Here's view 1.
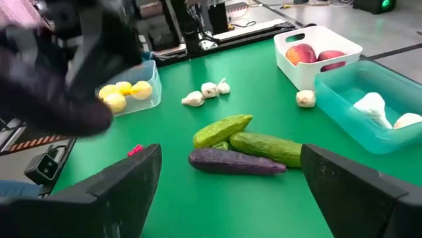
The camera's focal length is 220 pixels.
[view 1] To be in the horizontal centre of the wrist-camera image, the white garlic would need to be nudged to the left.
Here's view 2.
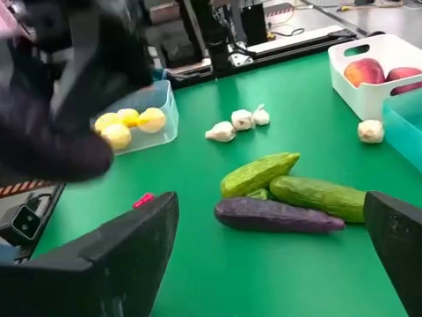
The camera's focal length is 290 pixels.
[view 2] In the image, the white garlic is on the right.
